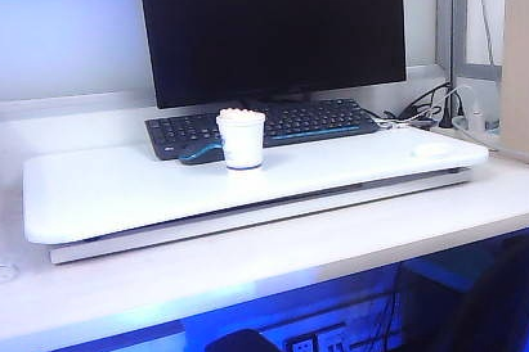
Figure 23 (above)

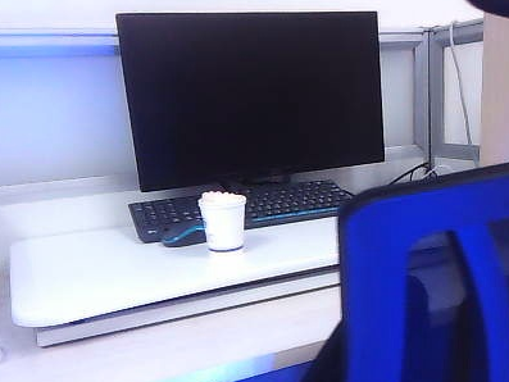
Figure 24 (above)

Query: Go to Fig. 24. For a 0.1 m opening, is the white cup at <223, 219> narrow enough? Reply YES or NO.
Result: YES
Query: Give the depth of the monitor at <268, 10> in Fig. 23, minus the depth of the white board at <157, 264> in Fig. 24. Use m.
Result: 0.272 m
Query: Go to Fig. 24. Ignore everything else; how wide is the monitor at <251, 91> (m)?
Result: About 0.338 m
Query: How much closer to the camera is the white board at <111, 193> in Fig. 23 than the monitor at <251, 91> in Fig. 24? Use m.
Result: 0.338 m
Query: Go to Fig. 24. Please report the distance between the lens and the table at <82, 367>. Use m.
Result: About 0.721 m
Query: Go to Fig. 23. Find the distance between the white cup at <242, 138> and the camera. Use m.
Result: About 0.939 m
